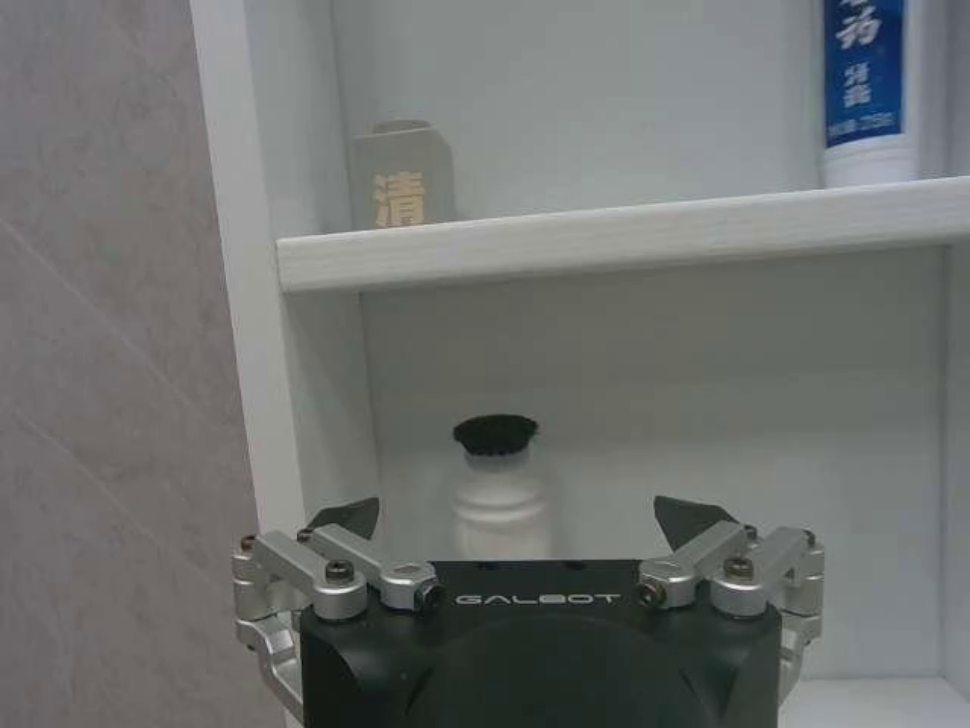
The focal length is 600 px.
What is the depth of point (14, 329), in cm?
31.1
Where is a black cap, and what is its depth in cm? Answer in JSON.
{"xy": [496, 436], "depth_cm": 25.0}
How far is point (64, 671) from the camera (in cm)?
32.7
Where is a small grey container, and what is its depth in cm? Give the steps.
Pixel: (405, 173)
Endpoints: (352, 176), (452, 170)
Span in the image = sqrt((452 - 352)**2 + (176 - 170)**2) = 100 px
True span ~ 4.0 cm
Distance from the camera = focal length * true span / span in the image = 600 * 4.0 / 100 = 24.0 cm
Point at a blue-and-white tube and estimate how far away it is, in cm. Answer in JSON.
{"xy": [864, 91], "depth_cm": 23.3}
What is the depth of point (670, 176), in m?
0.271
